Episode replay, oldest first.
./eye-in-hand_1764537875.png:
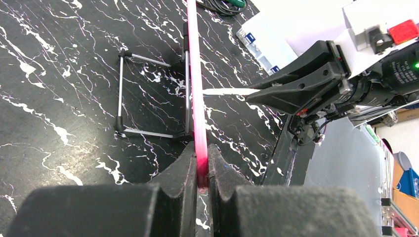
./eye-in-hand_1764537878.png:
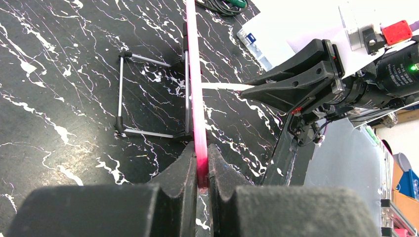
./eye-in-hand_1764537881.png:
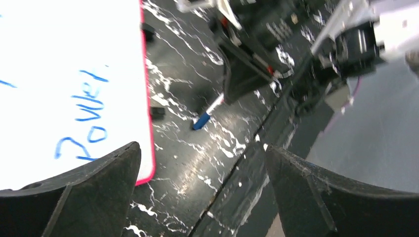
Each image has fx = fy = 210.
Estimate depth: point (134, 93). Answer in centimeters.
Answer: 31.9 centimeters
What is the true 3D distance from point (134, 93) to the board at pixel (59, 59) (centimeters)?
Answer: 11.6 centimeters
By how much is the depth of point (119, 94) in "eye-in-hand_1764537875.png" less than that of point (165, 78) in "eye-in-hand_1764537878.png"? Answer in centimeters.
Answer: 6.3 centimeters
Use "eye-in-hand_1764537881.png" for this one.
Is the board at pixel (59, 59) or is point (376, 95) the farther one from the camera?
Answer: point (376, 95)
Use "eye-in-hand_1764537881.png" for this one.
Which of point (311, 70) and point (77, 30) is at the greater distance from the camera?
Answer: point (311, 70)
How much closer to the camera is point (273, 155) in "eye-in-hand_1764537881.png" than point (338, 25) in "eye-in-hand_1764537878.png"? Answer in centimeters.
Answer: 56.4 centimeters
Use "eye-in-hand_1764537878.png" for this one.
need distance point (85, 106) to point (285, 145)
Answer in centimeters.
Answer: 47.6 centimeters
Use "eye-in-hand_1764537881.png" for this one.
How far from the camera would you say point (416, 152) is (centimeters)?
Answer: 54.4 centimeters
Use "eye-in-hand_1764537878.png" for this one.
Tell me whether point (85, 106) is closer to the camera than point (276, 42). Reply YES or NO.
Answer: YES
